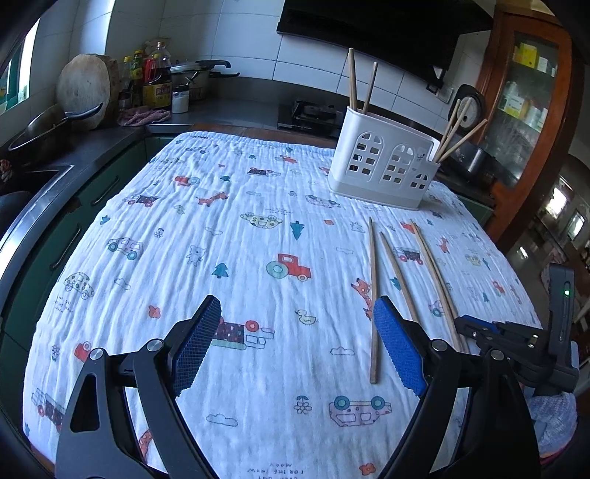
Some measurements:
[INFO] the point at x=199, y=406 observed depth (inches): 5
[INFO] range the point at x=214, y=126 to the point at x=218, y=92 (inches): 23
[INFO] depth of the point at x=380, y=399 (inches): 6
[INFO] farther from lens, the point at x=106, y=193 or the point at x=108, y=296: point at x=106, y=193
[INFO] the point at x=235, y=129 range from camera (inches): 22
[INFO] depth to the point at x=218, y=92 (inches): 36
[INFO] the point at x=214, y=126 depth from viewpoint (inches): 22
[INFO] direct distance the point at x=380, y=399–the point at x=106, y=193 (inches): 27
